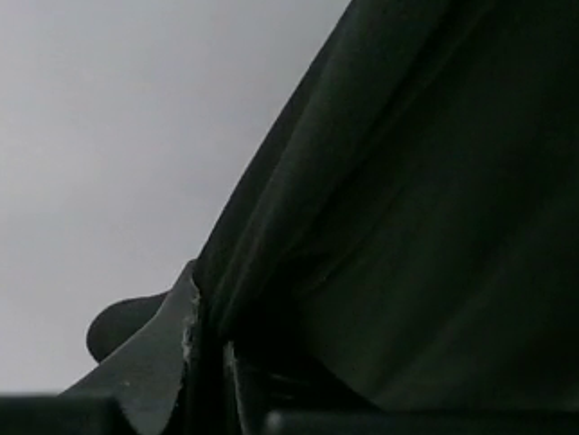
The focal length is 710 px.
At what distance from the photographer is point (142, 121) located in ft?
1.386

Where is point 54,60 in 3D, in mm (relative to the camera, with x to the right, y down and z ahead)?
(-130, -87, 376)

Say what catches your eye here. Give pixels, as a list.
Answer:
- cloth [533,112]

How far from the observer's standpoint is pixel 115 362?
0.090m

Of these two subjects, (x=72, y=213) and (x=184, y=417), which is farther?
(x=72, y=213)

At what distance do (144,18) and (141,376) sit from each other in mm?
336

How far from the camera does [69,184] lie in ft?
1.383

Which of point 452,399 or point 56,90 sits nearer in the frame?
point 452,399

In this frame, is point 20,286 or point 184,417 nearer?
point 184,417

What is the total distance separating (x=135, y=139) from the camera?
16.78 inches

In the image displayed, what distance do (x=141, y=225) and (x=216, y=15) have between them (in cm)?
14.7

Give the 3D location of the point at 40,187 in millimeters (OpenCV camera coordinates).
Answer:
(-150, -18, 413)

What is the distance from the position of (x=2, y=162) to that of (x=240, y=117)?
15.1 cm

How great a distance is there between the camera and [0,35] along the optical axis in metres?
0.355

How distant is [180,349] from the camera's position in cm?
9.5

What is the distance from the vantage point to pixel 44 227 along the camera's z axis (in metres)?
0.429

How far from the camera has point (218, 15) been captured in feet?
1.340

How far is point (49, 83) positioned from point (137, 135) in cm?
6.5
